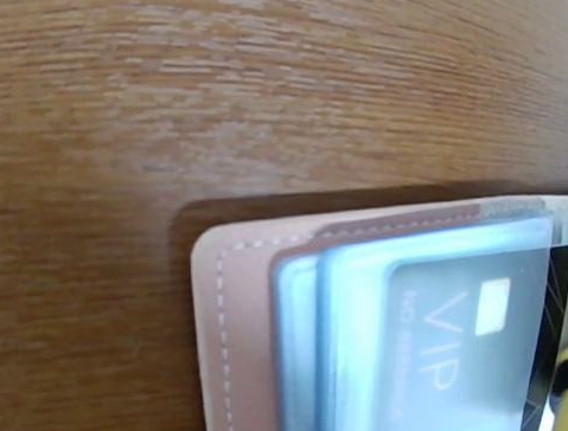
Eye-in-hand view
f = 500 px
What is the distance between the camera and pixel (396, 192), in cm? 8.9 cm
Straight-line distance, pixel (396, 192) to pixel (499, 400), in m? 0.051 m
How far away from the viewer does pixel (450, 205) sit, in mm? 91 mm
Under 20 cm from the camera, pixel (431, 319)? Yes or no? Yes
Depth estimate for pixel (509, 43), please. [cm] 9.8 cm
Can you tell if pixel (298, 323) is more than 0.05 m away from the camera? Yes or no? Yes
